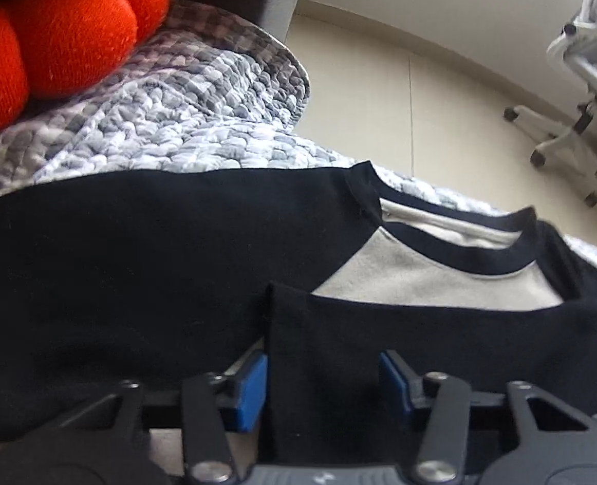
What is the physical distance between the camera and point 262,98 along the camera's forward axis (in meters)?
0.422

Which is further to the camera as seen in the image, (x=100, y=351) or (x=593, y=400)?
(x=593, y=400)

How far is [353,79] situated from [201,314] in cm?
134.4

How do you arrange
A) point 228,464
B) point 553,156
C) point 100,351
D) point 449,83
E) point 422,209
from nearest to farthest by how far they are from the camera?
point 228,464 → point 100,351 → point 422,209 → point 553,156 → point 449,83

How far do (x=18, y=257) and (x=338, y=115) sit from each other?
108.2 centimetres

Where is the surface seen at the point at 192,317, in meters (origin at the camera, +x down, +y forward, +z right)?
(0.032, 0.159, -0.046)

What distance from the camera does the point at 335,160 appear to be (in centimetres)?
29.2

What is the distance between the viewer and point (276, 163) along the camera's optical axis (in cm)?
24.9

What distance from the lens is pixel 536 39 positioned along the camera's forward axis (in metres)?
1.482

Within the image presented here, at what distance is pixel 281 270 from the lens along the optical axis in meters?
0.186

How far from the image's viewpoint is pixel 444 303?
20.3 centimetres

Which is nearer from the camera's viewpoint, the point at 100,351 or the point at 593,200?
the point at 100,351

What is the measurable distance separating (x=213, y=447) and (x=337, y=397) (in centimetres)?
9.3

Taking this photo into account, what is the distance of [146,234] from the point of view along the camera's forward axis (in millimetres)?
176

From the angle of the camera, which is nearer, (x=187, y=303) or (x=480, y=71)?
(x=187, y=303)

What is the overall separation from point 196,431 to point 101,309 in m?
0.104

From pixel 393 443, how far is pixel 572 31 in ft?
5.042

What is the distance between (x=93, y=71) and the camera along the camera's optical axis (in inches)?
10.08

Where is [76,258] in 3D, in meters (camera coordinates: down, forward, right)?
(0.006, 0.161, -0.106)

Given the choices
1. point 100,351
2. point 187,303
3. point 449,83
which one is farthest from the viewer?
point 449,83

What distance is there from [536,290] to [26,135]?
38.5 centimetres

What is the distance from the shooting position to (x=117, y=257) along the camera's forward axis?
166 mm

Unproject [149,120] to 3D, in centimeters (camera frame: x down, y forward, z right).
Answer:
(-9.7, 27.8, -11.8)
